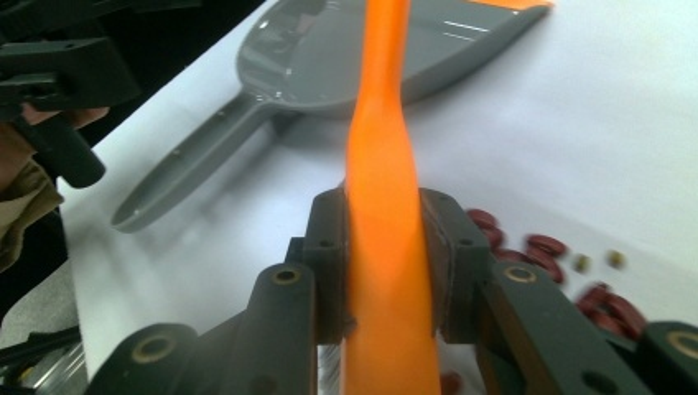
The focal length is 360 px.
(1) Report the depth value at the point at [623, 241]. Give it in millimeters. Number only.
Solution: 126
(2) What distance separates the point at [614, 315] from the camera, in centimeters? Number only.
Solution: 11
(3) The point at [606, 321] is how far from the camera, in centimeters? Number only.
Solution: 11
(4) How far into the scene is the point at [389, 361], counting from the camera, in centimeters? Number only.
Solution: 7
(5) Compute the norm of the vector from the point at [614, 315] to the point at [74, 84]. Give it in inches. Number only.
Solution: 8
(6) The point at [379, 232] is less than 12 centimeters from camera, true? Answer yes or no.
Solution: yes
